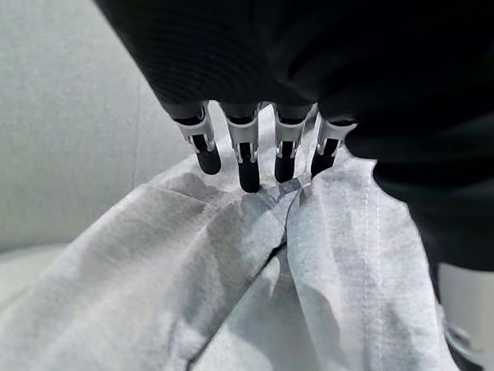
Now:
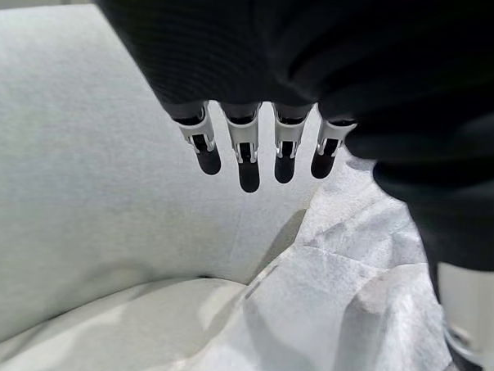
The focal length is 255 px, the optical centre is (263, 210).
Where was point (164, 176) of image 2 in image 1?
[37, 129]
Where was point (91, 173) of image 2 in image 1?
out of view
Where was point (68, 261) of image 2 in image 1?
out of view
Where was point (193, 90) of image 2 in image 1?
on the gripper
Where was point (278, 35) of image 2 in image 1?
on the gripper
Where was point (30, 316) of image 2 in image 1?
out of view
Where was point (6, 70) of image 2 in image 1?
out of view
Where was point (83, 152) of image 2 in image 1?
out of view
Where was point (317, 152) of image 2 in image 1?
on the gripper
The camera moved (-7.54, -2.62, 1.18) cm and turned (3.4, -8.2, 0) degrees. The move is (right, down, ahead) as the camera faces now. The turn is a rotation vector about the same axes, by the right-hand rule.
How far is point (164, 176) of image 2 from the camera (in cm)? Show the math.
Same point in image 1: (37, 129)
Lens distortion: small
Without the rotation = (37, 129) rotated by (-3.4, 8.2, 0) degrees = (98, 153)
Disparity in x = 98 - 164 = -66 px
Pixels from centre = 98 - 263 = -165 px
Depth = (focal length * move right - pixels from centre * move ahead) / disparity = (255 * (-7.54) - (-165) * 1.18) / (-66) = (-1922.7 - (-194.7)) / (-66) = -1728 / (-66) = 26.2 cm
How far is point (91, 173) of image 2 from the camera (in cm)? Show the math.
Same point in image 1: out of view, so can't triangulate
Depth by eye ~ 23.3 cm
